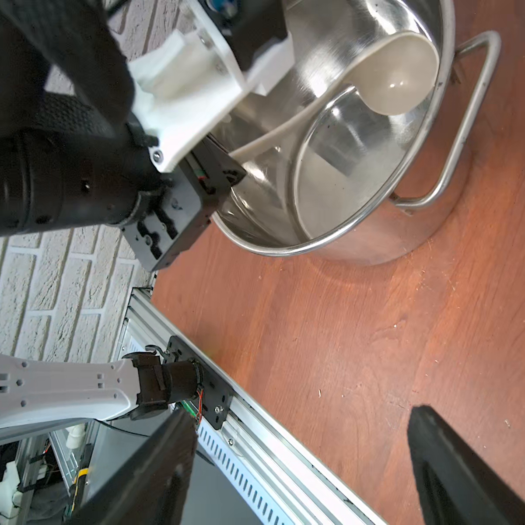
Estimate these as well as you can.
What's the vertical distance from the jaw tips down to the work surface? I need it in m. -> 0.270
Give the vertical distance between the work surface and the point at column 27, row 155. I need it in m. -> 0.321
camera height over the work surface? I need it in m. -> 0.354
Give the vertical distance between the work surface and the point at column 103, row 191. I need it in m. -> 0.289
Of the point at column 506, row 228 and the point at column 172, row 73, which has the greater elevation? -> point at column 172, row 73
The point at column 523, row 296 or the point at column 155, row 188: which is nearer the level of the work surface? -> point at column 523, row 296
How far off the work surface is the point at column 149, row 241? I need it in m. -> 0.258
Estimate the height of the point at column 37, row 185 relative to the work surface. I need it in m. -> 0.316
